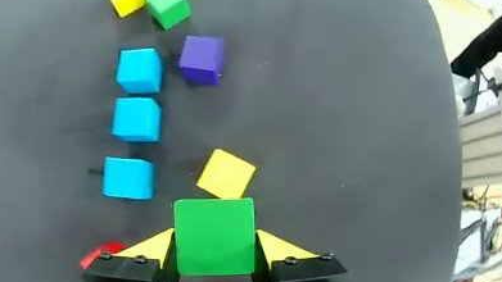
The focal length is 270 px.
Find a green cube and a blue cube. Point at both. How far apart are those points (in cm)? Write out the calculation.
Green cube: pixel (215, 231), depth ≈ 9.9 cm
Blue cube: pixel (129, 178), depth ≈ 19.4 cm
Offset across the image ≈ 6.5 cm
Depth offset = 19.4 − 9.9 = 9.5 cm
Distance = √(offset across the image² + depth offset²) = √(6.5² + 9.5²) = 11.5 cm
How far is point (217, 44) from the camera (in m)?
0.214
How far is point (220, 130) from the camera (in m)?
0.231
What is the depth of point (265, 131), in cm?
22.9
